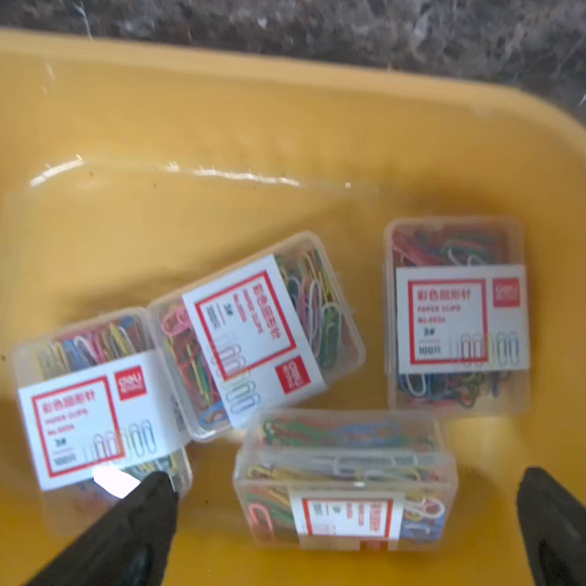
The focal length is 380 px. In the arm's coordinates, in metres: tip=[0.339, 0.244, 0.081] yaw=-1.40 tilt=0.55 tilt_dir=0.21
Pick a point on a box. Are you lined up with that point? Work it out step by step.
Box: pixel (343, 479)
Where the gripper would land: (351, 453)
Gap right in the image ≈ -0.002 m
Gap up in the image ≈ -0.008 m
Image right, in the arm's axes = (cos(yaw), sin(yaw)) = (cos(-1.40), sin(-1.40)) = (0.170, -0.985)
Image up, in the arm's axes = (-sin(yaw), cos(yaw)) = (0.985, 0.170)
Move = gap right × image right + gap up × image up = -0.002 × (0.170, -0.985) + (-0.008) × (0.985, 0.170) = (-0.008, 0.001) m
New position = tip + move = (0.339, 0.244) + (-0.008, 0.001) = (0.331, 0.245) m
Length of the move = √((-0.008)² + 0.001²) = 0.008 m
Lined up (within 0.02 m)? 0.008 < 0.02, so yes
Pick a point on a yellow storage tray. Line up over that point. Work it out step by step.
Yellow storage tray: pixel (36, 178)
Where the gripper would land: (351, 453)
Gap right in the image ≈ -0.137 m
Gap up in the image ≈ 0.093 m
Image right, in the arm's axes = (cos(yaw), sin(yaw)) = (cos(-1.40), sin(-1.40)) = (0.170, -0.985)
Image up, in the arm's axes = (-sin(yaw), cos(yaw)) = (0.985, 0.170)
Move = gap right × image right + gap up × image up = -0.137 × (0.170, -0.985) + 0.093 × (0.985, 0.170) = (0.068, 0.151) m
New position = tip + move = (0.339, 0.244) + (0.068, 0.151) = (0.407, 0.395) m
Length of the move = √(0.068² + 0.151²) = 0.166 m
Lined up already (within 0.02 m)? 0.166 ≥ 0.02, so no
